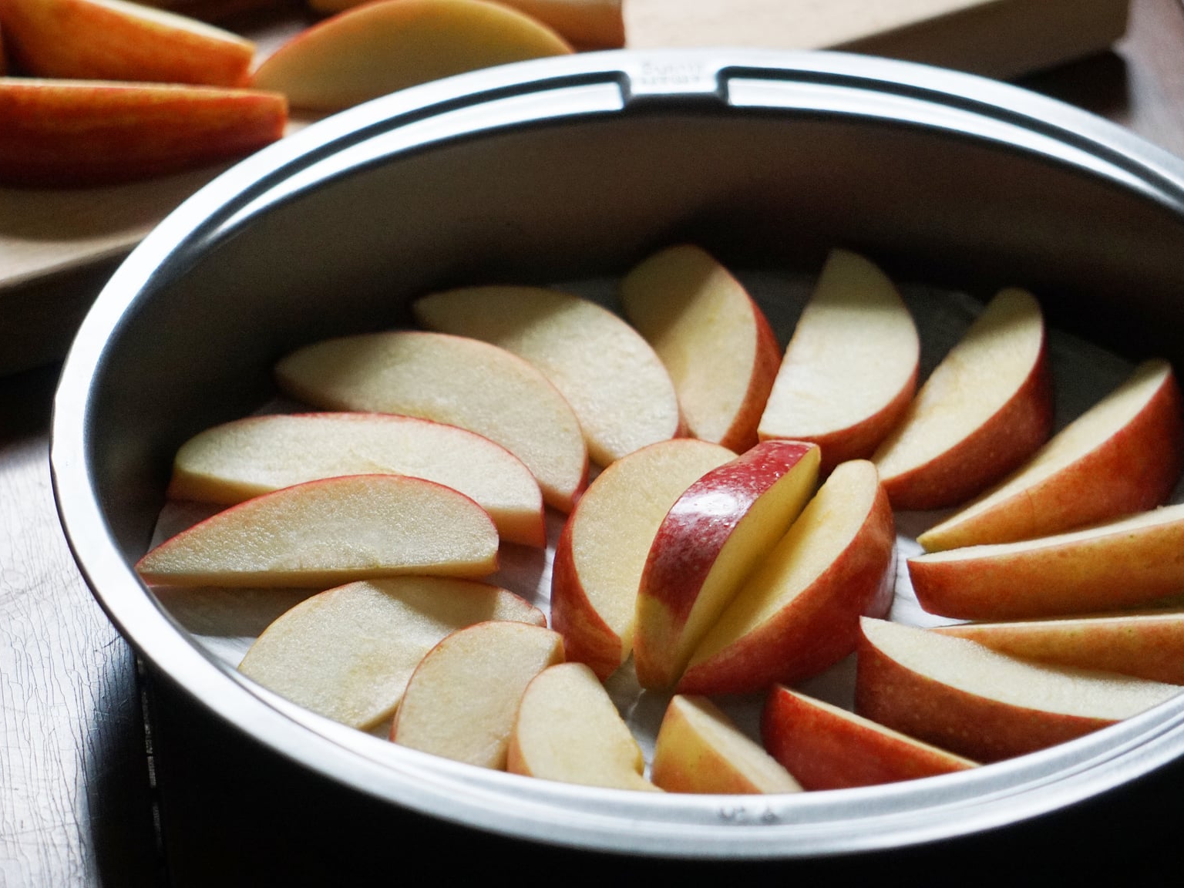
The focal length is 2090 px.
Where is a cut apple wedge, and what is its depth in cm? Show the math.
Location: (358, 451)
Edges: (181, 448), (532, 476)
Span in the image = sqrt((532 - 181)^2 + (476 - 448)^2) = 352 px
Real span: about 6.6 cm
Depth = focal length * real span / span in the image = 2090 * 6.6 / 352 = 39.2 cm
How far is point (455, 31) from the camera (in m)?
0.47
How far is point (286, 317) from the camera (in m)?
0.42
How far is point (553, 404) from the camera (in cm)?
40.4
